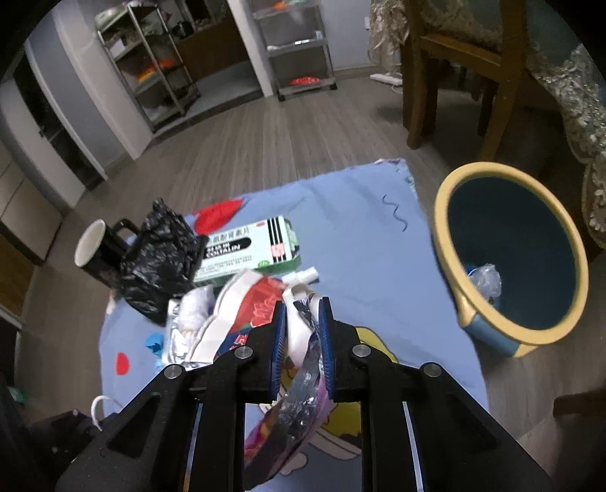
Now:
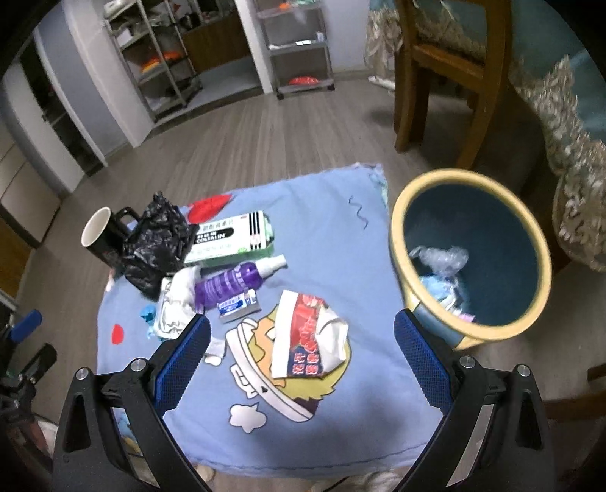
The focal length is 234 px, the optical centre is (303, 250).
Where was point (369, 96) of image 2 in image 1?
[373, 93]
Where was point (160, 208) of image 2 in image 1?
[162, 218]
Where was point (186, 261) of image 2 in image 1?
[196, 280]
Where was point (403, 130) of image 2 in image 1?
[416, 124]
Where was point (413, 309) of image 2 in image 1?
[469, 321]
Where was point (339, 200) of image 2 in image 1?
[370, 199]
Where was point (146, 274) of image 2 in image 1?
[149, 297]
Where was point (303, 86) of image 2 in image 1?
[305, 86]
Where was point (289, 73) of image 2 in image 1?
[289, 75]
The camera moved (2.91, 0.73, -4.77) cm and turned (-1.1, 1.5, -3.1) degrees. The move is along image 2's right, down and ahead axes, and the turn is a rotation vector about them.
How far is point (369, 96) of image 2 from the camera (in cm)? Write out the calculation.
Match in image 1: (373, 93)
Lens distortion: too large to triangulate
Depth by eye ≈ 101.9 cm
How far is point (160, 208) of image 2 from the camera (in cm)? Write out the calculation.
Match in image 1: (162, 218)
Lens distortion: too large to triangulate
Depth by eye ≈ 29.2 cm
